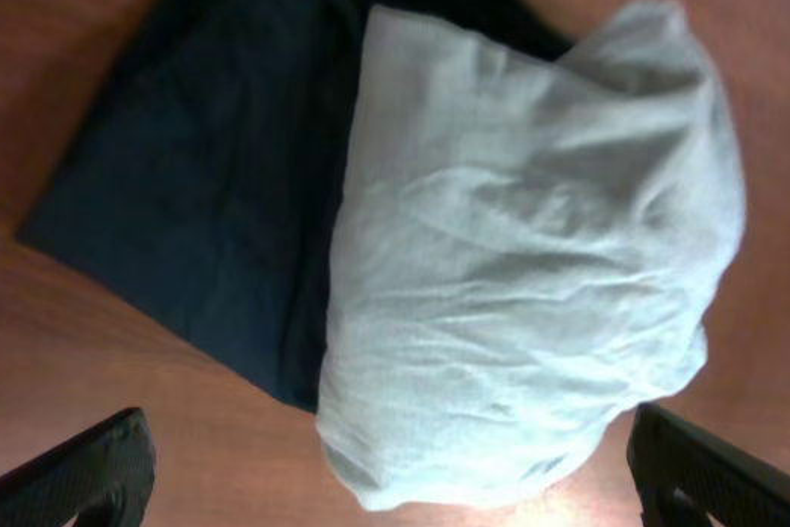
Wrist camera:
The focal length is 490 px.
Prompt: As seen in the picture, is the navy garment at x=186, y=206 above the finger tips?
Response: yes

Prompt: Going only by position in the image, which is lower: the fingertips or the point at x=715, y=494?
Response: the point at x=715, y=494

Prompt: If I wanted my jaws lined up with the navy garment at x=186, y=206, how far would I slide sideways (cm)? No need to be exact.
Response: left: 10

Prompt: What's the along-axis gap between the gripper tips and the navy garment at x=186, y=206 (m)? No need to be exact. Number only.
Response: 0.15

